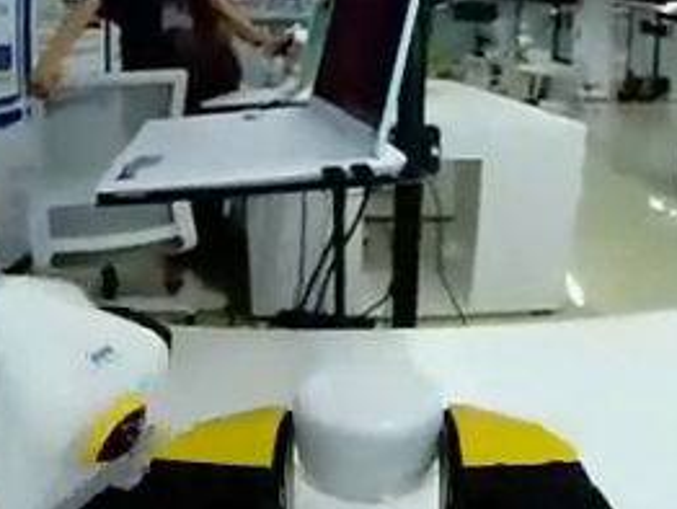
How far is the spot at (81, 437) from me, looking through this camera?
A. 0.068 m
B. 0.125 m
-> B
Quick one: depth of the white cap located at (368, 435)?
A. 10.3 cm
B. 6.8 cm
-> A
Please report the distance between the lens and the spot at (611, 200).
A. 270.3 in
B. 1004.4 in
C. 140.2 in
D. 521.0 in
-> C
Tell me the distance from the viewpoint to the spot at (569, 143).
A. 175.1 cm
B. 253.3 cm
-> A
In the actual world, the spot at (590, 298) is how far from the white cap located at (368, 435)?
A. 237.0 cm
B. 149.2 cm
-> A
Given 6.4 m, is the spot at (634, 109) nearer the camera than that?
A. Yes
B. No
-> A
